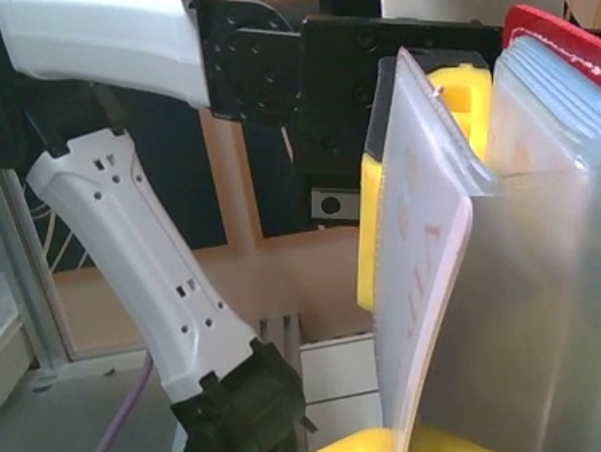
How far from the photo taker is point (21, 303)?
2.538 ft

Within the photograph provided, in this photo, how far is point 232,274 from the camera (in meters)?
0.806

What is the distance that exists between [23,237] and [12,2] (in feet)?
1.341

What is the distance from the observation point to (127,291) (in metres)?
0.462

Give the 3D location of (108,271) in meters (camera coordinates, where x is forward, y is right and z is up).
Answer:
(0.463, -0.132, -0.032)

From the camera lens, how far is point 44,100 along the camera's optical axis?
436 mm

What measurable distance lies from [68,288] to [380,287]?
2.414 feet

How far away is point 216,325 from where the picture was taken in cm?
47.0

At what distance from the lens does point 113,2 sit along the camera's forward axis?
1.150ft

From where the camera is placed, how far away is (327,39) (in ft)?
0.548

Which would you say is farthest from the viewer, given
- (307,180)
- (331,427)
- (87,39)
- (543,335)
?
(331,427)

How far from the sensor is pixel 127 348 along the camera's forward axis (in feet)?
2.654

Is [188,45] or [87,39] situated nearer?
[188,45]

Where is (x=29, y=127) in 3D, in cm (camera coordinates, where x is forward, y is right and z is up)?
(43.9, -17.5, 6.4)

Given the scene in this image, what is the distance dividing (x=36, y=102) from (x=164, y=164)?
31.5 cm

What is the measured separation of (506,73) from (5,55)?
1.273 feet

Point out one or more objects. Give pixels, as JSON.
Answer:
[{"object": "white card", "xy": [423, 238]}]

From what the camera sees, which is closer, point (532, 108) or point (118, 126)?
point (532, 108)
